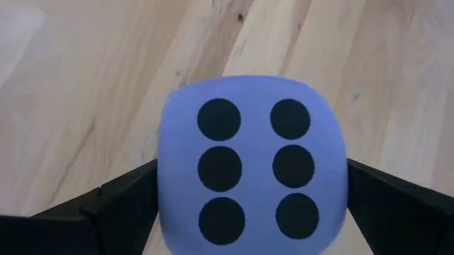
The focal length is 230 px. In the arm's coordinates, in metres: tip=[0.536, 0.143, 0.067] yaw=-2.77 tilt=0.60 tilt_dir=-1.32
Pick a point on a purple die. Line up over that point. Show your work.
Purple die: pixel (252, 184)
Spot straight below the gripper: (251, 167)
Offset right in the picture ≈ -0.004 m
Offset up in the picture ≈ -0.008 m
Picture right, in the arm's axes = (cos(yaw), sin(yaw)) = (cos(-2.77), sin(-2.77)) = (-0.932, -0.363)
Picture up, in the arm's axes = (-sin(yaw), cos(yaw)) = (0.363, -0.932)
Move = offset right × picture right + offset up × picture up = -0.004 × (-0.932, -0.363) + (-0.008) × (0.363, -0.932) = (0.001, 0.009) m
Target = tip + move = (0.536, 0.143) + (0.001, 0.009) = (0.537, 0.152) m
Distance to move = √(0.001² + 0.009²) = 0.009 m
Lined up before the move (within 0.02 m)? 0.009 < 0.02, so yes
